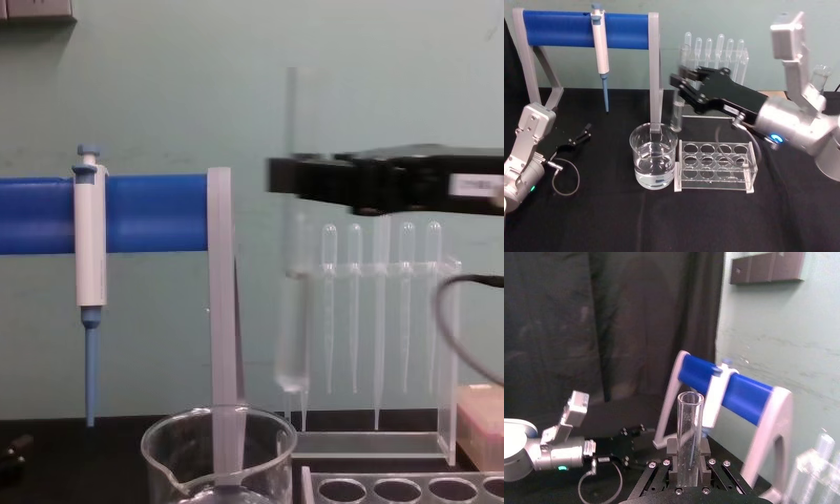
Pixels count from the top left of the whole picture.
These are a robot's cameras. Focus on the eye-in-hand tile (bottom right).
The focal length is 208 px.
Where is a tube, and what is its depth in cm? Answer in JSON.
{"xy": [690, 425], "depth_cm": 12.8}
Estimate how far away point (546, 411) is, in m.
0.751
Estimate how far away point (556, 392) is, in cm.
73.8
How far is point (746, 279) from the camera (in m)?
0.727
